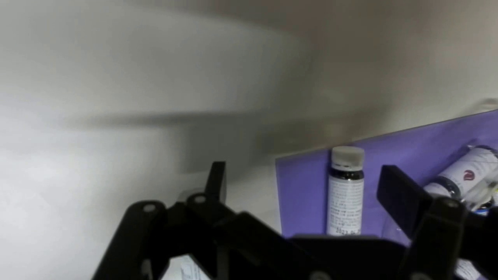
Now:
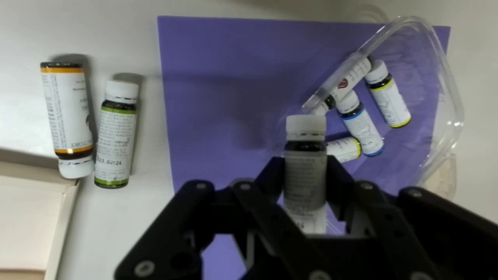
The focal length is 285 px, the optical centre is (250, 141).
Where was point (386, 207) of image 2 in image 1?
on the gripper
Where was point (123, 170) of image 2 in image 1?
out of view
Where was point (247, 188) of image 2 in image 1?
on the gripper
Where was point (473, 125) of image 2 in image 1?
out of view
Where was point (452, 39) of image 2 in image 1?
out of view
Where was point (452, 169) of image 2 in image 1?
out of view
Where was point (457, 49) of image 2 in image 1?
out of view
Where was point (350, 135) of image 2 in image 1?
hidden
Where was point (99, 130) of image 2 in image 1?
out of view
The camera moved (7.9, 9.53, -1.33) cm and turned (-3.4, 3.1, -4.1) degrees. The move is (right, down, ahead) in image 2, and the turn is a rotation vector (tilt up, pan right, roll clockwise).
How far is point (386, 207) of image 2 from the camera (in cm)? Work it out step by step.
Same point in image 1: it moves with the camera, so can't triangulate
Depth: about 10.3 cm
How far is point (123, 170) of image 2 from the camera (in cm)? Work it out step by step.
Same point in image 1: out of view, so can't triangulate
Depth: about 21.8 cm
